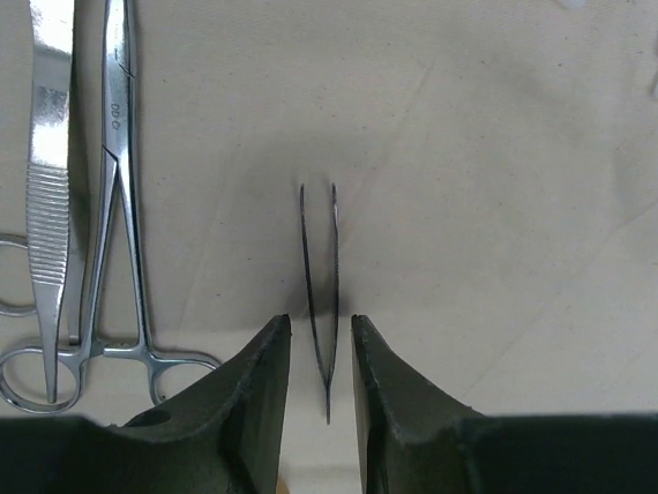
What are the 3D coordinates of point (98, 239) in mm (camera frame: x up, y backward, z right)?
(2, -136, -68)

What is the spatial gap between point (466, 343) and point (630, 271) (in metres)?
0.06

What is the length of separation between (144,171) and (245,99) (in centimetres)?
3.5

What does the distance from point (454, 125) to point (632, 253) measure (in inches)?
3.32

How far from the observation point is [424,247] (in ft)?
0.48

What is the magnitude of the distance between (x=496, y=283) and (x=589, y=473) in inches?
5.17

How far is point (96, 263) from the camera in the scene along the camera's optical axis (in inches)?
5.46

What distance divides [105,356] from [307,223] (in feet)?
0.28

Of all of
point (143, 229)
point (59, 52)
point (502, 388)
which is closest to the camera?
point (59, 52)

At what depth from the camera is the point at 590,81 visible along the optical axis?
4.85 inches

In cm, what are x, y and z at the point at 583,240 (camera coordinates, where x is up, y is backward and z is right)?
(0.2, -14.9, 8.7)

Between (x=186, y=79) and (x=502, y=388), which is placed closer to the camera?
(x=186, y=79)

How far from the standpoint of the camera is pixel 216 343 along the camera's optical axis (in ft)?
0.52

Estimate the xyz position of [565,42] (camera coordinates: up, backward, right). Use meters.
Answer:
(0.055, -0.118, 0.064)

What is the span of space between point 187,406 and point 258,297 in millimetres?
74

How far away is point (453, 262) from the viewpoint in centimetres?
15.0

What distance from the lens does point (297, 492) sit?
0.20m

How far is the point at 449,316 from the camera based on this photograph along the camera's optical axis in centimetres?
16.1

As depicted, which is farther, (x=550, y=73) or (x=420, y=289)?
(x=420, y=289)

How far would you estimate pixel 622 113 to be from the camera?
0.13 m

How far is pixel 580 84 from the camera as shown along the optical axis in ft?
0.41

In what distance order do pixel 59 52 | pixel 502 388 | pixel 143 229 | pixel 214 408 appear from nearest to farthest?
pixel 214 408, pixel 59 52, pixel 143 229, pixel 502 388

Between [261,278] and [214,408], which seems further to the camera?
[261,278]
